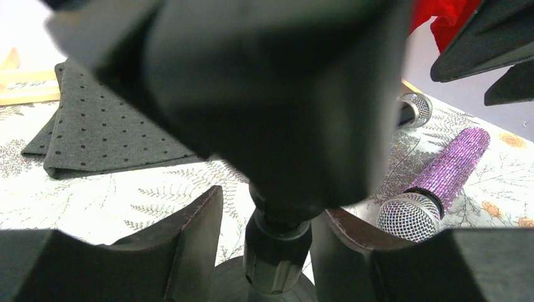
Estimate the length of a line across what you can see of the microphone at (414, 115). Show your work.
Actual span ≈ 4.9 cm
Endpoints: (414, 128), (416, 93)
Span in the image = √((416 − 414)² + (128 − 93)²) = 35 px
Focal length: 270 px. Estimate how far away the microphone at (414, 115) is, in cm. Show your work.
Depth = focal length × actual span / span in the image = 270 × 4.9 / 35 = 37.8 cm
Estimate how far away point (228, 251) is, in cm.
23.5
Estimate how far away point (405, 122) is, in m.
0.36
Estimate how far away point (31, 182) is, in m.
0.26
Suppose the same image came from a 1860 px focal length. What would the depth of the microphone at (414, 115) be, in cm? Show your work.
Depth = focal length × actual span / span in the image = 1860 × 4.9 / 35 = 260.4 cm
